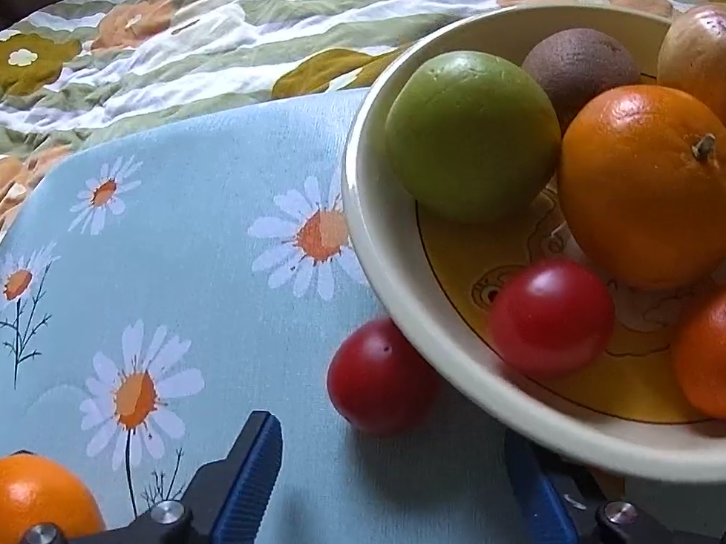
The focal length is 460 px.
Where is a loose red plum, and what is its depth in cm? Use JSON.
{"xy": [383, 376], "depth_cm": 11.4}
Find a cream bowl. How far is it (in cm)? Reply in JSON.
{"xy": [389, 276], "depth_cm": 11.3}
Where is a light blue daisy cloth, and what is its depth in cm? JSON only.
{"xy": [166, 261], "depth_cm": 17.8}
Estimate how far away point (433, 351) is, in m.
0.101
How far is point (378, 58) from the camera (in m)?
0.511
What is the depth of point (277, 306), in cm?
15.8
